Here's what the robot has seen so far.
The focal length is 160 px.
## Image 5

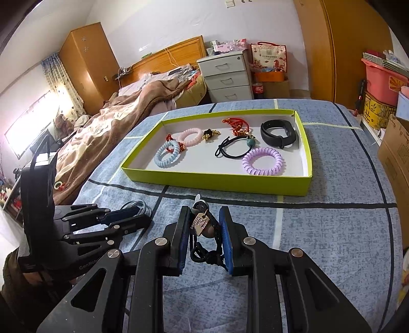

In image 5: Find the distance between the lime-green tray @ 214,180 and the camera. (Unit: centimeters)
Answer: 17.9
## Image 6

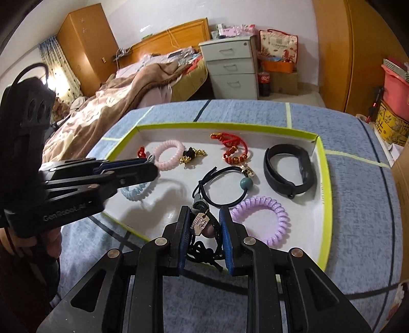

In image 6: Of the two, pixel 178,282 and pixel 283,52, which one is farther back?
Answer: pixel 283,52
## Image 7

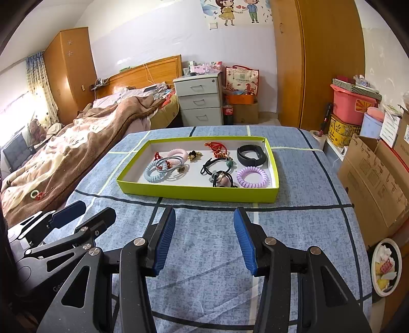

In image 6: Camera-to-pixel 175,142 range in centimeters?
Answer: 22.7
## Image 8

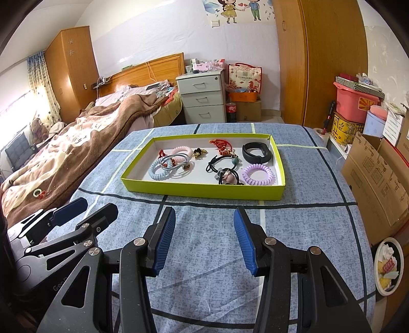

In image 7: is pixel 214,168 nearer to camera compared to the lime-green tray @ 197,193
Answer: no
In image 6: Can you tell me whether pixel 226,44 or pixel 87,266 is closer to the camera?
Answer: pixel 87,266
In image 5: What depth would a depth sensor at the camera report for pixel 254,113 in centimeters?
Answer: 25.3
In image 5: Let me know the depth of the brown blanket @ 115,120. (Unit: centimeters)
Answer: 78.9
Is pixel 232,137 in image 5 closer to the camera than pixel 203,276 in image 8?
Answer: no
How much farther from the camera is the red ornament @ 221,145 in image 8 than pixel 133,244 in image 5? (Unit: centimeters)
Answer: 17.2
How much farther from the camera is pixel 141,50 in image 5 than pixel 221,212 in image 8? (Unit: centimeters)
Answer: 133.1
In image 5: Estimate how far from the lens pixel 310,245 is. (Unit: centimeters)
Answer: 11.2
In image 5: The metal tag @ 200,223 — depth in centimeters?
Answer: 10.9
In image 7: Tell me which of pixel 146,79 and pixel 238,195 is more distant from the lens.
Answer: pixel 146,79
